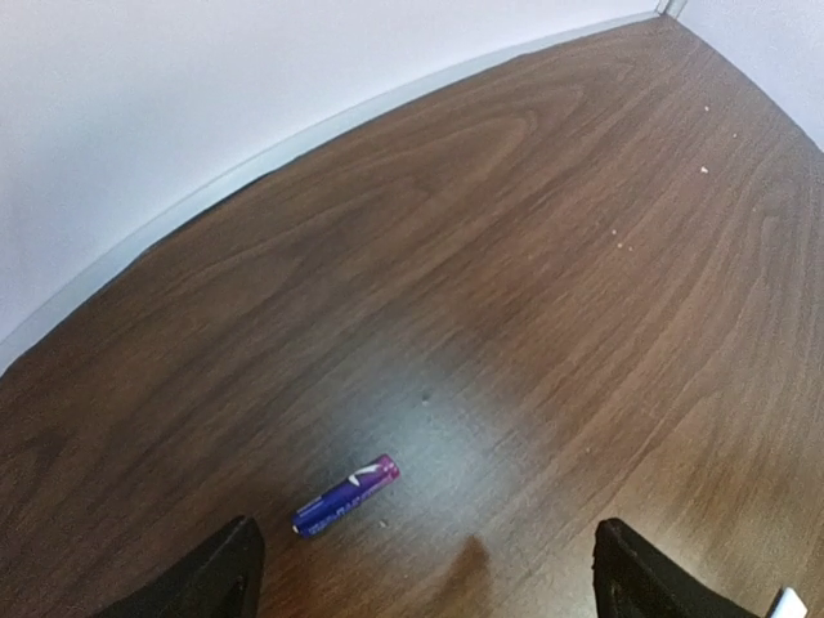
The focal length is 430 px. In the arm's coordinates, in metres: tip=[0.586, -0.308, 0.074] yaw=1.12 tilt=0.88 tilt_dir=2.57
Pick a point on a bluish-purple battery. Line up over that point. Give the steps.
Bluish-purple battery: at (376, 475)
Spot straight below the gripper: (401, 535)
Error right in the picture ≈ -0.011 m
Error up in the picture ≈ 0.023 m
Picture right, in the arm's axes = (cos(yaw), sin(yaw)) = (cos(1.12), sin(1.12)) = (0.436, 0.900)
Picture up, in the arm's axes = (-sin(yaw), cos(yaw)) = (-0.900, 0.436)
Move = error right × picture right + error up × picture up = -0.011 × (0.436, 0.900) + 0.023 × (-0.900, 0.436) = (-0.025, 0.000) m
Target = tip + move = (0.586, -0.308) + (-0.025, 0.000) = (0.561, -0.308) m
Distance to move = √((-0.025)² + 0.000²) = 0.025 m
Lined up to begin with (within 0.02 m)? 0.025 ≥ 0.02, so no
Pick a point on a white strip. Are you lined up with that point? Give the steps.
White strip: at (56, 309)
Spot straight below the gripper: (401, 535)
Error right in the picture ≈ -0.172 m
Error up in the picture ≈ 0.079 m
Picture right, in the arm's axes = (cos(yaw), sin(yaw)) = (cos(1.12), sin(1.12)) = (0.436, 0.900)
Picture up, in the arm's axes = (-sin(yaw), cos(yaw)) = (-0.900, 0.436)
Move = error right × picture right + error up × picture up = -0.172 × (0.436, 0.900) + 0.079 × (-0.900, 0.436) = (-0.146, -0.120) m
Target = tip + move = (0.586, -0.308) + (-0.146, -0.120) = (0.440, -0.428) m
Distance to move = √((-0.146)² + (-0.120)²) = 0.189 m
Lined up (within 0.02 m)? 0.189 ≥ 0.02, so no
